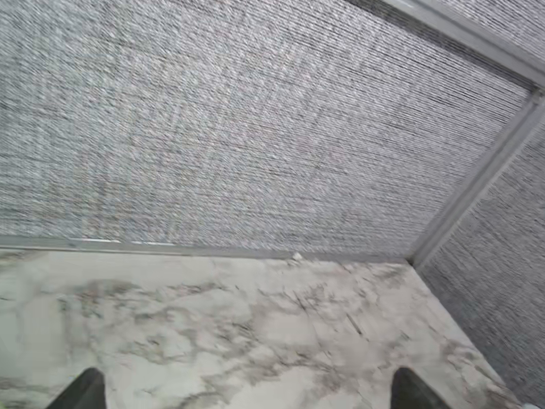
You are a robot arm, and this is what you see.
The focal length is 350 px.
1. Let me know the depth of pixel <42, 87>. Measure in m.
0.400 m
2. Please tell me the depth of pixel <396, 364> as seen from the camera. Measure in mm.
614 mm
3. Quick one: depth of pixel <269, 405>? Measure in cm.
46.1 cm
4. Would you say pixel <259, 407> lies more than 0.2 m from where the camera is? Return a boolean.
true
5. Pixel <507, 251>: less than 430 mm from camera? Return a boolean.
false
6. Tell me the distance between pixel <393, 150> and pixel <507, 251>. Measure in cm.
30.5 cm
